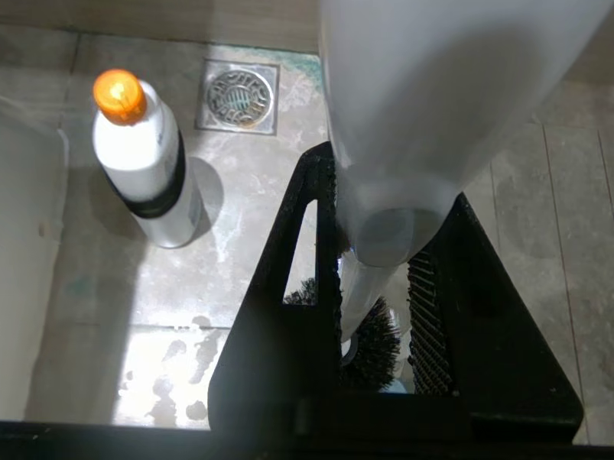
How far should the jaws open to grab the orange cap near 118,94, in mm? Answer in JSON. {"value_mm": 30}
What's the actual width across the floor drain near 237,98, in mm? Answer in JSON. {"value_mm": 98}
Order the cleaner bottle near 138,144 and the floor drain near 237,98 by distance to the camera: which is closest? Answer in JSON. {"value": "cleaner bottle"}
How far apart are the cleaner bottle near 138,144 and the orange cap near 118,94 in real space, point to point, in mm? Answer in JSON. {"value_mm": 41}
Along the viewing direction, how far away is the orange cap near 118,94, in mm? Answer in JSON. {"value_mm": 321}
